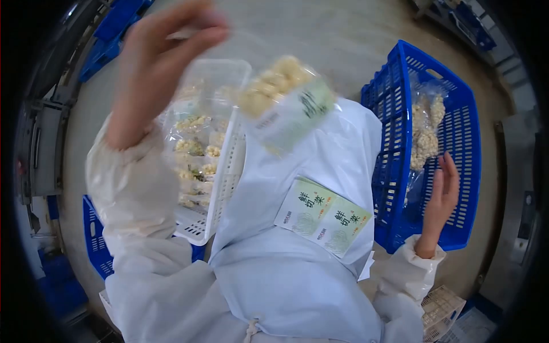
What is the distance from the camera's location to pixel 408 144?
355mm

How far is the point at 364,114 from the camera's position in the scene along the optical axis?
11.65 inches

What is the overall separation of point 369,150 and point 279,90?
0.693 ft

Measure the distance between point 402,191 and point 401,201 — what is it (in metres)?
0.03

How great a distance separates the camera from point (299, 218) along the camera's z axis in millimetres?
367

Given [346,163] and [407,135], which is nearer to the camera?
[346,163]

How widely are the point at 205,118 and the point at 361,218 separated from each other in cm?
61.6

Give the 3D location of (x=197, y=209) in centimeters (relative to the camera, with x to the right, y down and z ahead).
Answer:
(-37.5, 16.4, 72.8)

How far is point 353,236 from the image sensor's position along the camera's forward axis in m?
0.33

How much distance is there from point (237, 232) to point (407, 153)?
0.45 meters

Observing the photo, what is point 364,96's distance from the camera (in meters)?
0.71

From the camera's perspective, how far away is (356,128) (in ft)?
0.94

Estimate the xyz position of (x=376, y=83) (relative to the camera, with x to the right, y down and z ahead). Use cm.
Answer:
(39.4, -36.8, 56.7)

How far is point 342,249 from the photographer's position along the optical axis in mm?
344

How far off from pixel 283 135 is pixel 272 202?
0.14 metres

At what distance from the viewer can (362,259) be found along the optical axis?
36.0 cm

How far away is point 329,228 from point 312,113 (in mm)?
241

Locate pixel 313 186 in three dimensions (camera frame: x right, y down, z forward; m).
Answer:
(0.065, 0.026, 0.338)

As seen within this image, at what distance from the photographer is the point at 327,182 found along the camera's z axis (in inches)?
12.85
